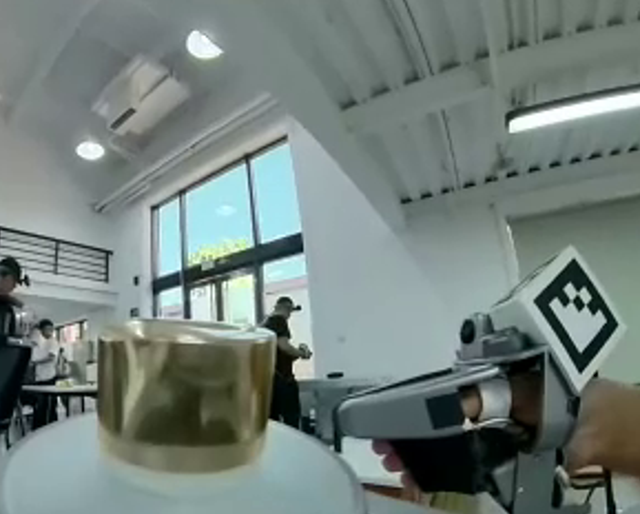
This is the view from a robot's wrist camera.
> The surface at 160,162 is how far from the camera?
16.8 ft
> Say how far the surface at 379,266 is from the surface at 253,83.
10.4 ft
> Find the distance between the surface at 56,311 and the surface at 160,162.
11.4 ft
> Tell me the distance from the viewpoint to the surface at 253,83.
15.7 ft
